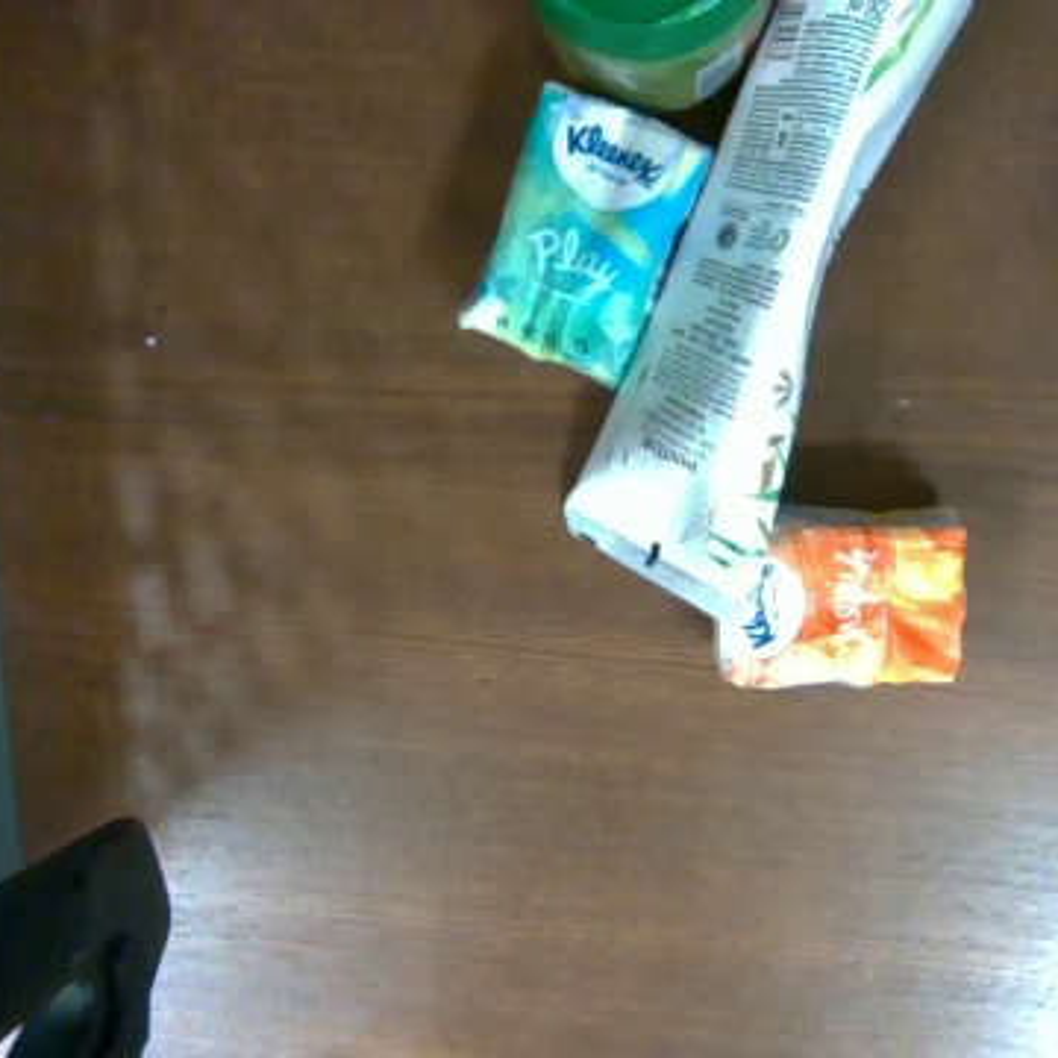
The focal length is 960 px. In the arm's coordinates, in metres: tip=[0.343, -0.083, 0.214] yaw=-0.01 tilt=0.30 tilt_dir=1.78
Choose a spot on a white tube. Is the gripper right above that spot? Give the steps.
White tube: at (674, 498)
Going straight down, the gripper lands at: (682, 544)
Error right in the image ~ -0.002 m
Error up in the image ~ 0.014 m
Image right, in the arm's axes = (cos(yaw), sin(yaw)) = (cos(-0.01), sin(-0.01)) = (1.000, -0.010)
Image up, in the arm's axes = (-sin(yaw), cos(yaw)) = (0.010, 1.000)
Move = error right * image right + error up * image up = -0.002 * (1.000, -0.010) + 0.014 * (0.010, 1.000) = (-0.002, 0.014) m
Target = tip + move = (0.343, -0.083) + (-0.002, 0.014) = (0.341, -0.069) m
Length of the move = sqrt((-0.002)**2 + 0.014**2) = 0.014 m
Lined up (within 0.02 m)? 0.014 < 0.02, so yes
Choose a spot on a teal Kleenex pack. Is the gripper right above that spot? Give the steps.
Teal Kleenex pack: at (609, 177)
Going straight down, the gripper lands at: (682, 544)
Error right in the image ~ -0.022 m
Error up in the image ~ 0.104 m
Image right, in the arm's axes = (cos(yaw), sin(yaw)) = (cos(-0.01), sin(-0.01)) = (1.000, -0.010)
Image up, in the arm's axes = (-sin(yaw), cos(yaw)) = (0.010, 1.000)
Move = error right * image right + error up * image up = -0.022 * (1.000, -0.010) + 0.104 * (0.010, 1.000) = (-0.021, 0.104) m
Target = tip + move = (0.343, -0.083) + (-0.021, 0.104) = (0.322, 0.021) m
Length of the move = sqrt((-0.021)**2 + 0.104**2) = 0.106 m
Lined up (within 0.02 m)? 0.106 >= 0.02, so no
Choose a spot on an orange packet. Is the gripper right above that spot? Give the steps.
Orange packet: at (850, 618)
Going straight down, the gripper lands at: (682, 544)
Error right in the image ~ 0.052 m
Error up in the image ~ -0.023 m
Image right, in the arm's axes = (cos(yaw), sin(yaw)) = (cos(-0.01), sin(-0.01)) = (1.000, -0.010)
Image up, in the arm's axes = (-sin(yaw), cos(yaw)) = (0.010, 1.000)
Move = error right * image right + error up * image up = 0.052 * (1.000, -0.010) + (-0.023) * (0.010, 1.000) = (0.052, -0.024) m
Target = tip + move = (0.343, -0.083) + (0.052, -0.024) = (0.395, -0.107) m
Length of the move = sqrt(0.052**2 + (-0.024)**2) = 0.057 m
Lined up (within 0.02 m)? 0.057 >= 0.02, so no
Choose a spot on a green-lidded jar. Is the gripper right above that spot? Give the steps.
Green-lidded jar: at (653, 48)
Going straight down, the gripper lands at: (682, 544)
Error right in the image ~ -0.007 m
Error up in the image ~ 0.125 m
Image right, in the arm's axes = (cos(yaw), sin(yaw)) = (cos(-0.01), sin(-0.01)) = (1.000, -0.010)
Image up, in the arm's axes = (-sin(yaw), cos(yaw)) = (0.010, 1.000)
Move = error right * image right + error up * image up = -0.007 * (1.000, -0.010) + 0.125 * (0.010, 1.000) = (-0.006, 0.125) m
Target = tip + move = (0.343, -0.083) + (-0.006, 0.125) = (0.337, 0.042) m
Length of the move = sqrt((-0.006)**2 + 0.125**2) = 0.125 m
Lined up (within 0.02 m)? 0.125 >= 0.02, so no
